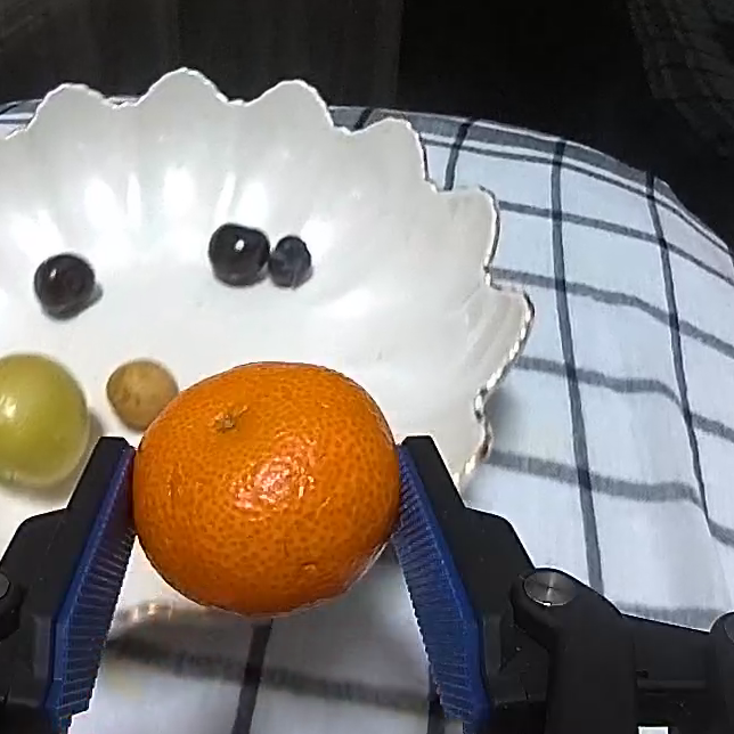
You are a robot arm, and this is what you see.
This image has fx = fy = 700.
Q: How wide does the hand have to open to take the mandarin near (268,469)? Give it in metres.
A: Something like 0.042 m.
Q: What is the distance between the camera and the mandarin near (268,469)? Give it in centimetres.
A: 10.0 cm, roughly.
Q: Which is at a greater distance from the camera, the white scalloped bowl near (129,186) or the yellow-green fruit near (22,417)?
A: The white scalloped bowl, by depth.
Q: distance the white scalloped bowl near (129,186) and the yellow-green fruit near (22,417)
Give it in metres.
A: 0.164 m or so.
